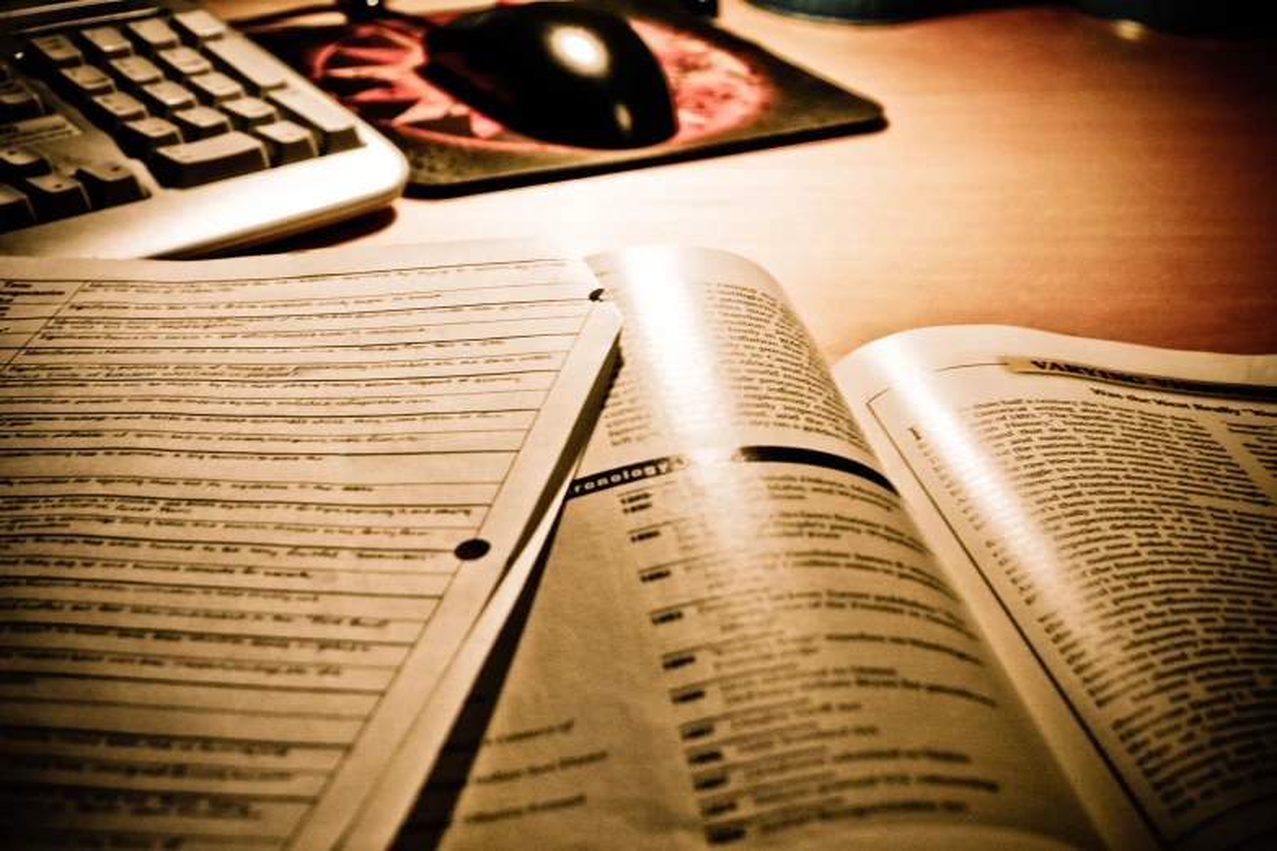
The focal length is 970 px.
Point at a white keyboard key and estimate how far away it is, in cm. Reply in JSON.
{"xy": [318, 118], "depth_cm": 29.8}
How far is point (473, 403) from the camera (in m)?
0.22
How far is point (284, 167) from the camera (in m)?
0.29
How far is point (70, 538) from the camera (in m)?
0.20
